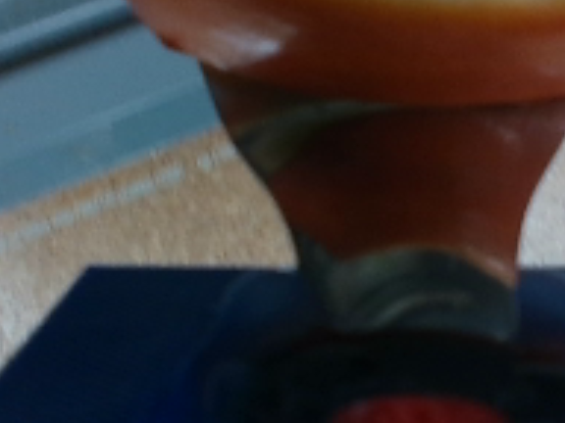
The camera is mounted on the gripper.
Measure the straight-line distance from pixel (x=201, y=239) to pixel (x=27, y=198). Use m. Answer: 0.073 m
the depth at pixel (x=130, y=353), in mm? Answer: 79 mm
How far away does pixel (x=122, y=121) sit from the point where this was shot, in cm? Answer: 16.9 cm
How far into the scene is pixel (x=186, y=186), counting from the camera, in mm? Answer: 238 mm
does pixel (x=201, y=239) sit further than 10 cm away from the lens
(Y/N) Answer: Y
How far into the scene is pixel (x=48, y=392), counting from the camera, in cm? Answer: 7.4 cm
